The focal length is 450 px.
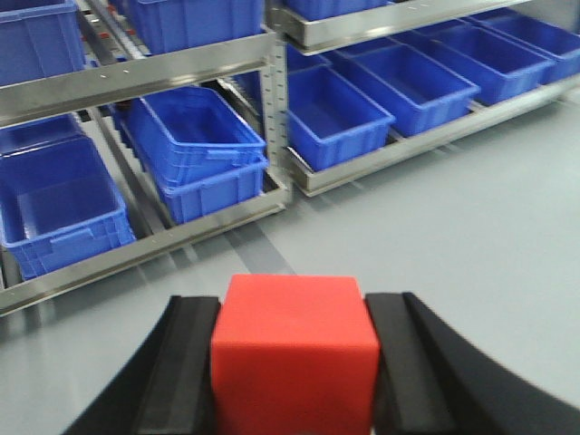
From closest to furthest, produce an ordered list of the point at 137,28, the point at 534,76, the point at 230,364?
the point at 230,364 < the point at 137,28 < the point at 534,76

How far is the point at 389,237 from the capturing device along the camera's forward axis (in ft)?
5.372

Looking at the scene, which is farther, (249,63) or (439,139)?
(439,139)

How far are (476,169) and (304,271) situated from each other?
0.967m

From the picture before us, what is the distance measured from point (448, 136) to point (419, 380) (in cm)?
197.6

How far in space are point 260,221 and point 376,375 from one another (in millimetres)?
1640

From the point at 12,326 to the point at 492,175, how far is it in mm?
1856

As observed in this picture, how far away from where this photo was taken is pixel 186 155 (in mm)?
1315

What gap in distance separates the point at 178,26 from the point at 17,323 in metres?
0.993

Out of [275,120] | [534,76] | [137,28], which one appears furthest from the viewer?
[534,76]

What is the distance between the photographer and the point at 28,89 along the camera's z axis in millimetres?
1054

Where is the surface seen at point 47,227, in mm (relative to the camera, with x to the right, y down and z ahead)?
(-799, 80, 1490)

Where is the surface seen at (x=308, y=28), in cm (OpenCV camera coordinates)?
(5.6, -52.2, 134.7)

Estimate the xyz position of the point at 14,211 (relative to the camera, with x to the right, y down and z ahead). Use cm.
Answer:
(-90.5, 2.9, 148.9)

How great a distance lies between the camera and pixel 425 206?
1.781 metres

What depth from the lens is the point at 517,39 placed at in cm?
215.2

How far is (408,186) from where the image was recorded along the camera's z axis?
6.244 ft

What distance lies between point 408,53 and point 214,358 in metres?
2.174

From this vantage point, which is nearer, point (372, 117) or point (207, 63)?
point (207, 63)

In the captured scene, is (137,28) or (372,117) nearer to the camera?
(137,28)

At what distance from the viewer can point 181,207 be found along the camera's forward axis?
4.653ft

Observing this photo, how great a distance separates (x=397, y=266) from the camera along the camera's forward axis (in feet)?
4.977

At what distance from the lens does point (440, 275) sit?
1477 mm
